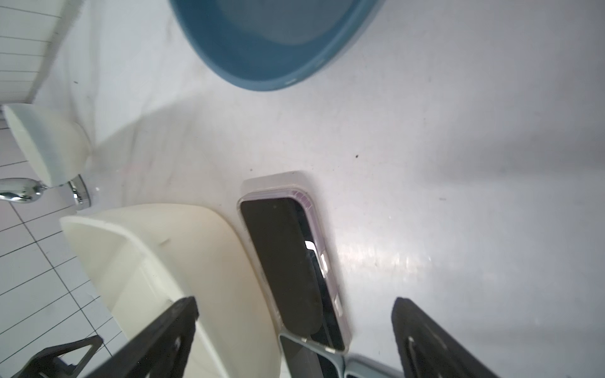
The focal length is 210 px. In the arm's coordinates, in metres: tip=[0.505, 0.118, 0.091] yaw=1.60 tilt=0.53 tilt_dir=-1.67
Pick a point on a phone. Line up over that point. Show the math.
Phone: at (278, 211)
Going straight down, the gripper lands at: (346, 229)
Error right in the picture ≈ -0.054 m
Error up in the picture ≈ 0.003 m
Picture right, in the arm's axes = (cos(yaw), sin(yaw)) = (cos(1.60), sin(1.60)) = (-0.029, 1.000)
Picture up, in the arm's axes = (-sin(yaw), cos(yaw)) = (-1.000, -0.029)
Move = error right × picture right + error up × picture up = -0.054 × (-0.029, 1.000) + 0.003 × (-1.000, -0.029) = (-0.001, -0.054) m
New position = tip + move = (0.505, 0.118) + (-0.001, -0.054) = (0.504, 0.064) m
Length of the move = √((-0.001)² + (-0.054)²) = 0.054 m
Already lined up (within 0.02 m)? 0.054 ≥ 0.02, so no
